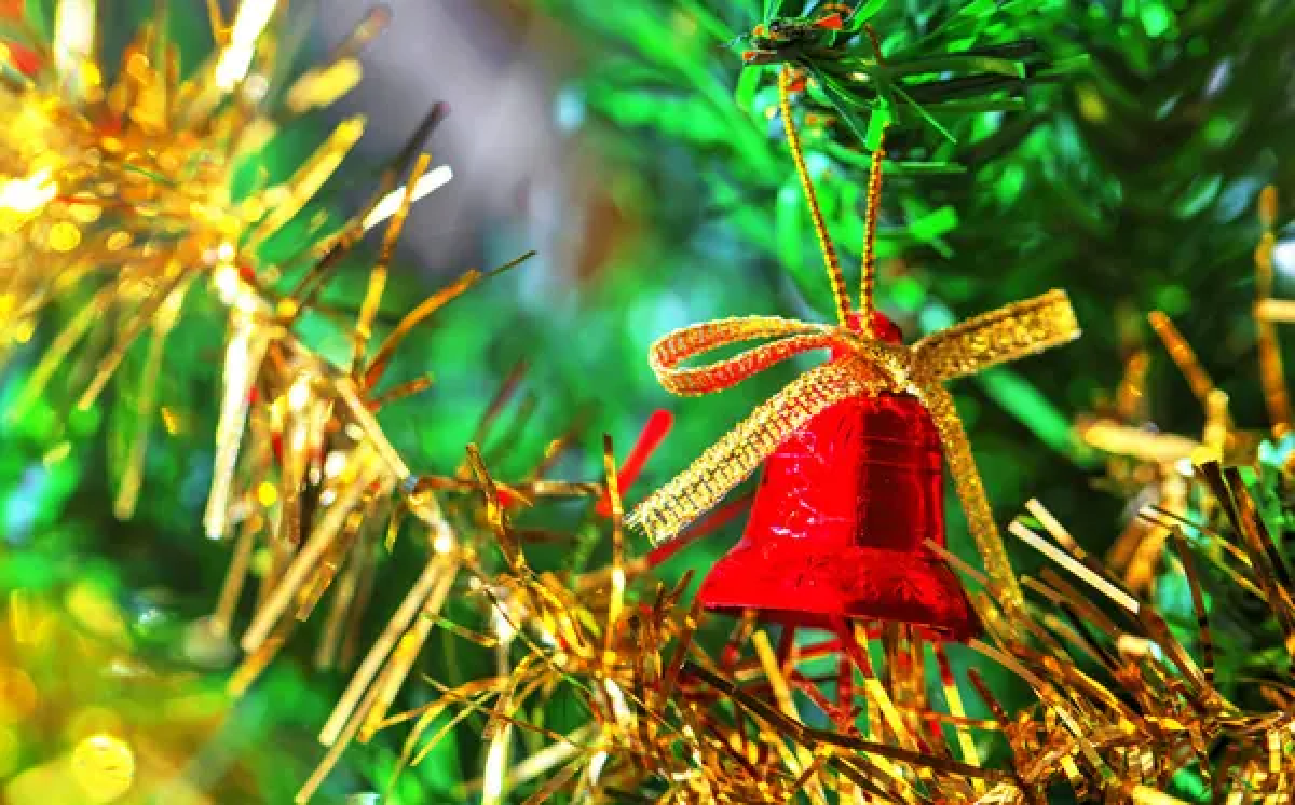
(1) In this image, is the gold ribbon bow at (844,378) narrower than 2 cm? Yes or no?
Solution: no
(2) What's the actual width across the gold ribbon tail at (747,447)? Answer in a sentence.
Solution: The real-world width of the gold ribbon tail at (747,447) is close to 0.6 cm.
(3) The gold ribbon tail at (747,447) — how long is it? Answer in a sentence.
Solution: Judging from the image, the gold ribbon tail at (747,447) is about 3.6 cm long.
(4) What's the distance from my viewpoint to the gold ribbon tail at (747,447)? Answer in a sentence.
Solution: The camera is separated from the gold ribbon tail at (747,447) by 24.9 cm.
